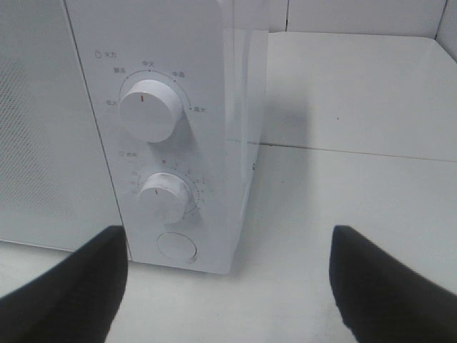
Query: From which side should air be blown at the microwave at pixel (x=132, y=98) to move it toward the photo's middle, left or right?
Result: left
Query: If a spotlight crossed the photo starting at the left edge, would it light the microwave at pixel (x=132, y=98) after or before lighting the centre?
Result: before
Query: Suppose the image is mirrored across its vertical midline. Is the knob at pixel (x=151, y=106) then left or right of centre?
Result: right
